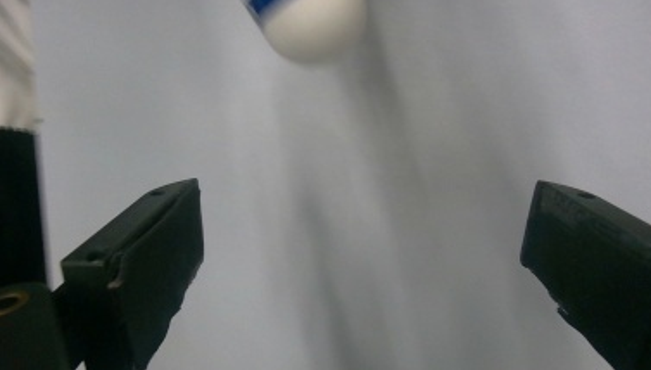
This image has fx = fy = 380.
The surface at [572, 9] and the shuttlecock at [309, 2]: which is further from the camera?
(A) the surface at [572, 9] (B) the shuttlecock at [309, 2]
(A)
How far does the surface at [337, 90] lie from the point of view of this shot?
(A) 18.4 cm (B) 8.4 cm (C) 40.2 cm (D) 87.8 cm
(A)
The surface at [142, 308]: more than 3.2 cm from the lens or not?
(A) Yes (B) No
(A)
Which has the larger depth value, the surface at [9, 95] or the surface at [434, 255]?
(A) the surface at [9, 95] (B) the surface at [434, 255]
(A)
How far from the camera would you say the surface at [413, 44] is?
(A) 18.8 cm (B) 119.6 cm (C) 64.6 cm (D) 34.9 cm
(A)
